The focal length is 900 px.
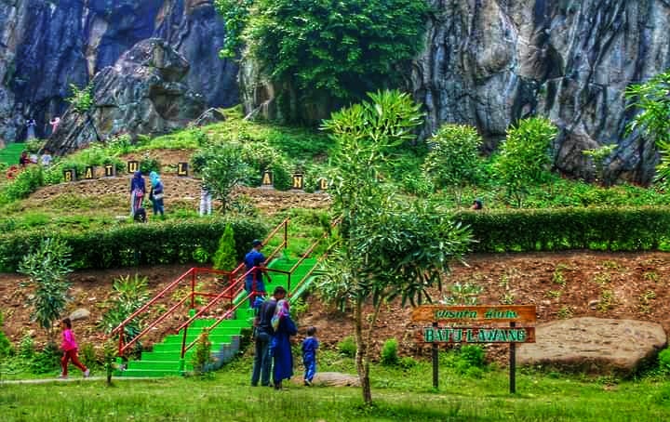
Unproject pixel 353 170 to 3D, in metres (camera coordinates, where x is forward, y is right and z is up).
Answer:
(12.91, 0.26, 0.58)

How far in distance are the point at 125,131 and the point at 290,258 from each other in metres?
27.0

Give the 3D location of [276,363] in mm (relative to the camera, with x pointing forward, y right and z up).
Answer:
(14258, -921, -2424)

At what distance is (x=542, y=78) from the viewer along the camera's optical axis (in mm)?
42000

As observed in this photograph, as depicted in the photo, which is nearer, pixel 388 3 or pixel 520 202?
pixel 520 202

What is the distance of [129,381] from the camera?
15.3 metres

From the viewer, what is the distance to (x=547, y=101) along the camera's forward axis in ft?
134

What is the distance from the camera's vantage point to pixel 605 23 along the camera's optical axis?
3991cm

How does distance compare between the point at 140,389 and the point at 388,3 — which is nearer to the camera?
the point at 140,389

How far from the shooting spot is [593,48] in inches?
1571

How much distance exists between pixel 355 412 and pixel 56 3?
5712cm

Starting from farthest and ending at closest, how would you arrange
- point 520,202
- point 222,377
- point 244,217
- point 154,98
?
point 154,98 → point 520,202 → point 244,217 → point 222,377

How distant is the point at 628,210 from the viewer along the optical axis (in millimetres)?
21469

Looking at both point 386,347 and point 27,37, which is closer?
point 386,347

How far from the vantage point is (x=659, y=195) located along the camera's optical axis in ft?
110

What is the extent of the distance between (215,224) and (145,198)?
1040cm

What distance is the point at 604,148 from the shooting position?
34.5 metres

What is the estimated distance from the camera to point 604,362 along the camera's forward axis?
15.9 meters

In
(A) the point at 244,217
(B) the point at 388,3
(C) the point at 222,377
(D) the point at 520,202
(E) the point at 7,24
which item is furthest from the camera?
(E) the point at 7,24

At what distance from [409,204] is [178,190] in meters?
21.4

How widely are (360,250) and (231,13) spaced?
129ft

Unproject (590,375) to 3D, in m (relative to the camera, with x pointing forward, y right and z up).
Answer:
(15.80, 4.48, -2.90)

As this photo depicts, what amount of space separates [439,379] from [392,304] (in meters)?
3.58
